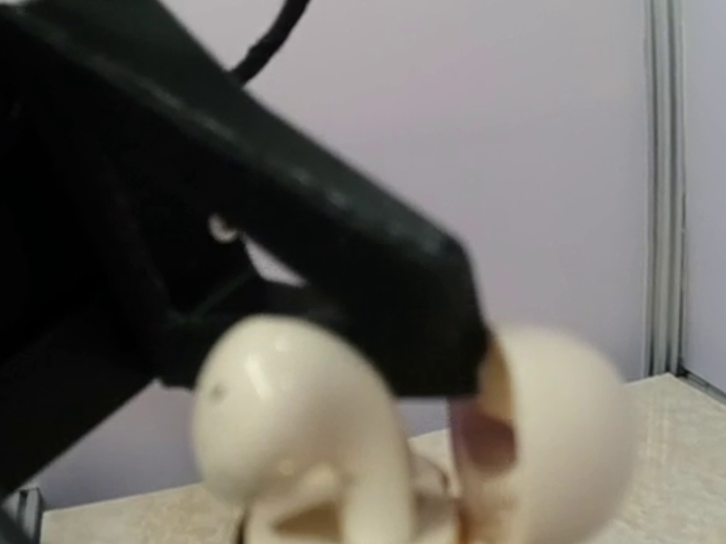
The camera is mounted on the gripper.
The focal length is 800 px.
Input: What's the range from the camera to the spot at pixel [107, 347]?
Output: Close to 131 mm.
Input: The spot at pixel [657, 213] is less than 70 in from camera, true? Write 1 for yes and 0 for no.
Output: 1
